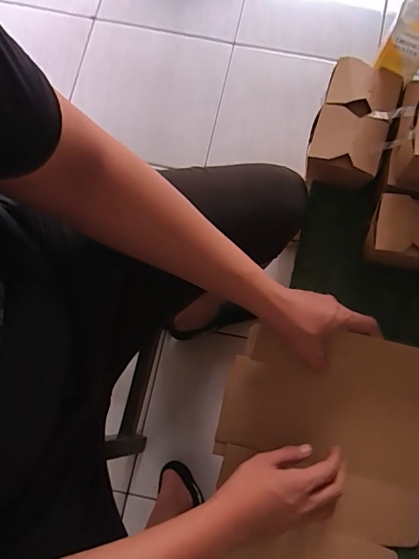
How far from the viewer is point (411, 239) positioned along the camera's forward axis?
0.55m

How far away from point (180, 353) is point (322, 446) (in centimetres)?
54.8

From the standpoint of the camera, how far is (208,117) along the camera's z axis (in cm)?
120.0

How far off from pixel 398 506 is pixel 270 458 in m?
0.21

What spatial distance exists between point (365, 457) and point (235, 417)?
0.19m

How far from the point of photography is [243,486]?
0.44 m

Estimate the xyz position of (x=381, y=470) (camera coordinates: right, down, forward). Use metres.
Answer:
(0.242, 0.269, 0.559)

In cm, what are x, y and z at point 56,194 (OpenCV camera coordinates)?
(-12.9, -7.0, 39.4)

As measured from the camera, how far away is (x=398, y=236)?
21.72 inches

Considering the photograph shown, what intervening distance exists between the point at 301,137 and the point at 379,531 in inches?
37.74

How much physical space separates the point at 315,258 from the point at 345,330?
0.496 feet

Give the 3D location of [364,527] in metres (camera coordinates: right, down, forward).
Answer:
(0.211, 0.336, 0.538)

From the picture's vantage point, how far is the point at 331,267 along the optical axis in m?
0.66

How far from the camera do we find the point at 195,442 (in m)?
0.99

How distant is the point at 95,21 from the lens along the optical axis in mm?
1326

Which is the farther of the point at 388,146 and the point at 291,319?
the point at 388,146

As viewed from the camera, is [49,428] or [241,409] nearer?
[49,428]

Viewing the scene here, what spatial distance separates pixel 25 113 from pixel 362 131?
1.422ft

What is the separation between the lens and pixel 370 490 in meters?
0.55

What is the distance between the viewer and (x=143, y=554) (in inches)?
15.16

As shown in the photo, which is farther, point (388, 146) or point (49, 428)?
point (388, 146)
